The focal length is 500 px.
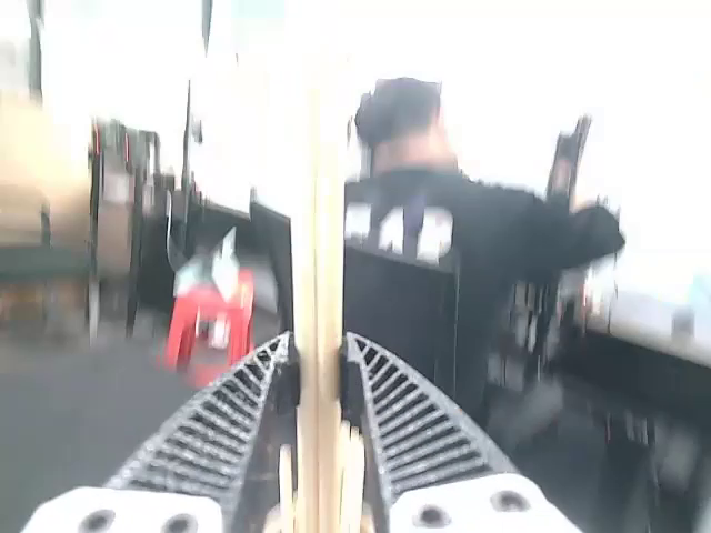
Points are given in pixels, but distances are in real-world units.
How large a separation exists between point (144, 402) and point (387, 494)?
0.525 metres

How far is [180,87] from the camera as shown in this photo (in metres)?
2.384

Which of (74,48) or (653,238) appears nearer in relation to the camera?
(653,238)

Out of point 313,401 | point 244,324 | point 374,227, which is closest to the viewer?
point 313,401

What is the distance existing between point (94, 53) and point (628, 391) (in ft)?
7.827

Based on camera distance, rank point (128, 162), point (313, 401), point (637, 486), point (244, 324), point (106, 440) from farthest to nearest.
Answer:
point (128, 162), point (244, 324), point (637, 486), point (106, 440), point (313, 401)

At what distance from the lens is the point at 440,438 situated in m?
0.092

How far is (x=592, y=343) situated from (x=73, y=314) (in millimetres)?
1901

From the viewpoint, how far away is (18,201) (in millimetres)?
1883

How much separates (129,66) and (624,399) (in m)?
2.315

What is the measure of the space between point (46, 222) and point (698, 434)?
2.154 metres

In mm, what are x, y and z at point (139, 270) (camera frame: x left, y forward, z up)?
(835, 2017, -40)

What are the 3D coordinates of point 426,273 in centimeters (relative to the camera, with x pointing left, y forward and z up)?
(-10.5, 68.3, -1.8)

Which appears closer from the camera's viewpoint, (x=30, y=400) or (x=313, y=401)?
(x=313, y=401)

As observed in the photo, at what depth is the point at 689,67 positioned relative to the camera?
1497 millimetres

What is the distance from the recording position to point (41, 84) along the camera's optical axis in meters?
2.120

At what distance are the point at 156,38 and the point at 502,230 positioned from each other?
2215 millimetres

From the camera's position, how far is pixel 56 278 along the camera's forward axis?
1618 millimetres

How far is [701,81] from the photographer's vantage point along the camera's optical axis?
1480 millimetres

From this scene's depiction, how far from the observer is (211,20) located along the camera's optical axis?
2.319 metres

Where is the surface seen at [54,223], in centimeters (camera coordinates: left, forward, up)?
(114.3, 197.2, 14.2)

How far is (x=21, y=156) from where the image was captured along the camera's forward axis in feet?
6.141

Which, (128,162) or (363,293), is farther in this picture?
(128,162)
